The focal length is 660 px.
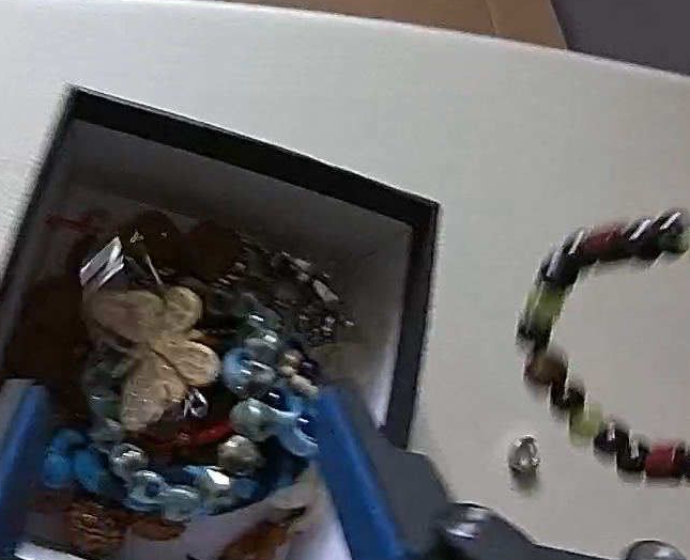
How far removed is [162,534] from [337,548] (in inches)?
1.92

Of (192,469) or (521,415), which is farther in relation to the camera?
(521,415)

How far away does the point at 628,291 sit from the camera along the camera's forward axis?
28.1cm

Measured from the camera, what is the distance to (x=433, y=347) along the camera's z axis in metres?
0.236

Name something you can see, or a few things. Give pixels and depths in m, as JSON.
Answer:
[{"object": "white table", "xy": [580, 123], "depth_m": 0.296}, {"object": "jewelry box", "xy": [398, 326], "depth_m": 0.178}]

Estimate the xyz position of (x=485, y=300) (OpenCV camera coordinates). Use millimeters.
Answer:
(54, 8, 250)

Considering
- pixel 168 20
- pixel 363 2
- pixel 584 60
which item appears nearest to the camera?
pixel 168 20

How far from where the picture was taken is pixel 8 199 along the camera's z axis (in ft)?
0.622

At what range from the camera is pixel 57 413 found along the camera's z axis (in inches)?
6.54

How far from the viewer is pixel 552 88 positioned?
295 millimetres

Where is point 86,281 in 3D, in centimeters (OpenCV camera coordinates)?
(-7.2, 0.1, 17.5)

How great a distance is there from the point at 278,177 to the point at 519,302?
0.125 metres

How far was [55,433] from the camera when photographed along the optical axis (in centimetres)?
16.1

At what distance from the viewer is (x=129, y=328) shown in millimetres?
171

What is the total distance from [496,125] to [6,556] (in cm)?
25.0

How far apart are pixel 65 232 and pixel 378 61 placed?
0.149m

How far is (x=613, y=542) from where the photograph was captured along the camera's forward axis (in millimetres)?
247

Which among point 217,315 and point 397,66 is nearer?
point 217,315
